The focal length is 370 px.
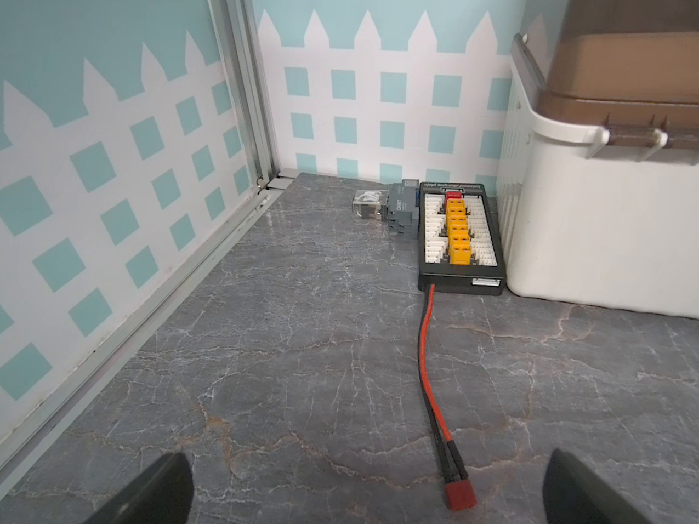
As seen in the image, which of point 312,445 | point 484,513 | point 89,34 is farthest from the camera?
point 89,34

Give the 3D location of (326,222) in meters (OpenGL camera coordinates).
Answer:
(-0.022, 0.038, -0.381)

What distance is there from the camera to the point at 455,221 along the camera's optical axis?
323 millimetres

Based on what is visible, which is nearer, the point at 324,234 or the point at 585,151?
the point at 585,151

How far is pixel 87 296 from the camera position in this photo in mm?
316

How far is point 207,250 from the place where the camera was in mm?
398

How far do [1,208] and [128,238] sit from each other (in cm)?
9.8

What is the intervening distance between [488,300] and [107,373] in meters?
0.29

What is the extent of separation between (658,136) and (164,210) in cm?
39.5

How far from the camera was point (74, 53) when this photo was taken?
0.917ft

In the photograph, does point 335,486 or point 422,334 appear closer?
point 335,486

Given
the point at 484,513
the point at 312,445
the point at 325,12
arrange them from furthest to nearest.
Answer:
1. the point at 325,12
2. the point at 312,445
3. the point at 484,513

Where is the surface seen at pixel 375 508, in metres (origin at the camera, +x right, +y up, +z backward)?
(0.014, -0.117, -0.184)

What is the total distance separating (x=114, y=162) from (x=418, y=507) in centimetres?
33.6

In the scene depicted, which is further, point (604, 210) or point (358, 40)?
point (358, 40)

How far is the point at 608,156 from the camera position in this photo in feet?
0.64

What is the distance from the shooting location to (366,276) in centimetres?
31.5

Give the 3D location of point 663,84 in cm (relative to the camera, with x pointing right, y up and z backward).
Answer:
(16.0, 8.5, -18.2)

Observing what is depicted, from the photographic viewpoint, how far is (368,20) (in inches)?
15.22

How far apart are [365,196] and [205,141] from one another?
192mm

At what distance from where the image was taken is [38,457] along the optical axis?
22.2 centimetres

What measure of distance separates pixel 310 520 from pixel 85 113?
1.029ft

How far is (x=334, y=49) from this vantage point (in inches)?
16.29
